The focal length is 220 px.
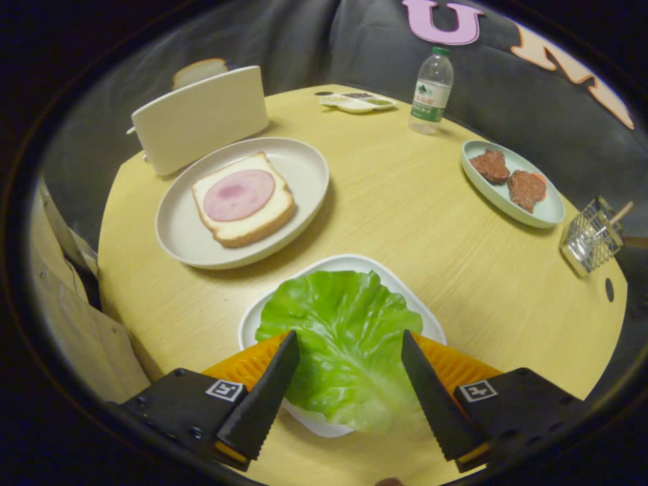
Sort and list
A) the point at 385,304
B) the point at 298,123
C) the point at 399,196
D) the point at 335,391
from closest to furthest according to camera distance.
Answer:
the point at 335,391
the point at 385,304
the point at 399,196
the point at 298,123

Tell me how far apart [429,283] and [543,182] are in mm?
324

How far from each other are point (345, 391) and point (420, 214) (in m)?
0.21

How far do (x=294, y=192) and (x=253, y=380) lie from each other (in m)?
0.21

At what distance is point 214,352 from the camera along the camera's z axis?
154 millimetres

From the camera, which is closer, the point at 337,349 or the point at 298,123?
the point at 337,349

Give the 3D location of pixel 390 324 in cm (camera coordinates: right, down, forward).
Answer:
(4.4, 6.4, 13.8)

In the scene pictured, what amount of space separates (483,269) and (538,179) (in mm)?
259

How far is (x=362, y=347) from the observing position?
5.05 inches

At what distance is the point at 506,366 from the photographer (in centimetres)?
12.1

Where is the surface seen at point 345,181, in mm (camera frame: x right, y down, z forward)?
(25, -89, 271)

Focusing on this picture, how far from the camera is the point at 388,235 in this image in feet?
0.72

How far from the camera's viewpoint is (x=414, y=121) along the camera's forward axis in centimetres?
33.2

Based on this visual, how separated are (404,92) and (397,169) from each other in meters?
0.56

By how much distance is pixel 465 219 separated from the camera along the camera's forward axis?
224mm

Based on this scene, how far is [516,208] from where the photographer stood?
19.0 centimetres

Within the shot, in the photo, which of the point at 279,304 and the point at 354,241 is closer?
the point at 279,304

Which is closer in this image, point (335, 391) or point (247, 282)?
point (335, 391)

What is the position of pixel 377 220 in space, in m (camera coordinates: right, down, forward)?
(0.057, -0.028, 0.232)

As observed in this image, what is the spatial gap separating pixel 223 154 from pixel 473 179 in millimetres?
349

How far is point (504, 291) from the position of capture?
16.7 cm

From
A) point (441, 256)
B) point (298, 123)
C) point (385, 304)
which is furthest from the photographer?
point (298, 123)

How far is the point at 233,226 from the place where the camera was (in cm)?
20.1
